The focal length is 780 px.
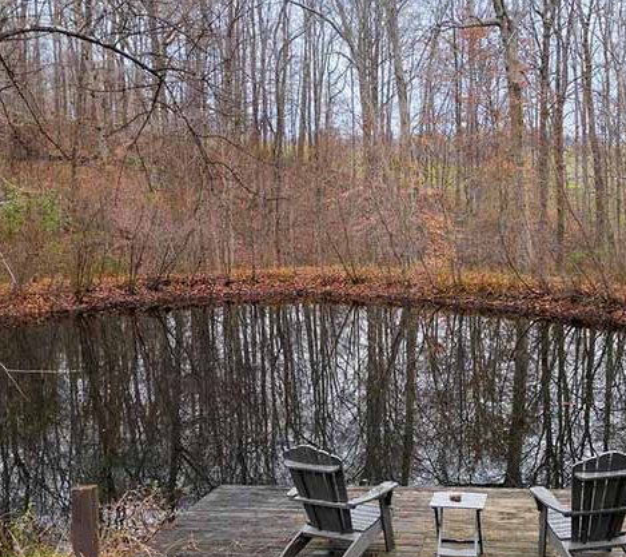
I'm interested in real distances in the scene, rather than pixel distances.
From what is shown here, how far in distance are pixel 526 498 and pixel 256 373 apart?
8.64m

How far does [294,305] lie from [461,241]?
16.3 feet

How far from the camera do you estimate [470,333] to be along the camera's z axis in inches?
681

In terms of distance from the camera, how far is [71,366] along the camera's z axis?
15191 millimetres

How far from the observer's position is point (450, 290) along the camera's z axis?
67.9 feet

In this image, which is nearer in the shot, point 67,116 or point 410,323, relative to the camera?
point 410,323

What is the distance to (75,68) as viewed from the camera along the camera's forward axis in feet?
96.7

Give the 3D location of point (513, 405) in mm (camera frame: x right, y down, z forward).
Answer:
(3148, 1994, 12029)

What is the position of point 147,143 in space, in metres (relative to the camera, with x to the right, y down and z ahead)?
(-5.04, -4.17, 24.99)

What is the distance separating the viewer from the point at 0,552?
21.1ft

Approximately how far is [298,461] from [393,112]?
67.6 ft

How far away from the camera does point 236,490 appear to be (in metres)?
7.42

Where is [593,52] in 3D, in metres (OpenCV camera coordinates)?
(8.42, -6.80, 22.68)

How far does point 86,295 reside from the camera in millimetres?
21303

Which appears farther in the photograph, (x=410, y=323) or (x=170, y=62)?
(x=410, y=323)

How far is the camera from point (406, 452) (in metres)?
10.0

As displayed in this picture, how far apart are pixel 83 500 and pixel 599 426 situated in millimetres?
7984

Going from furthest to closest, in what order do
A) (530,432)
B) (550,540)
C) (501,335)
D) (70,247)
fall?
(70,247) → (501,335) → (530,432) → (550,540)

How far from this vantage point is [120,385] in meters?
13.8

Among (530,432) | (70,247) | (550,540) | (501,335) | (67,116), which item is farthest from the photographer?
(67,116)

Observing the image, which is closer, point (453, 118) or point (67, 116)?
point (453, 118)

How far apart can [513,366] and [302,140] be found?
18564mm

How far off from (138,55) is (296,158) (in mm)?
24808
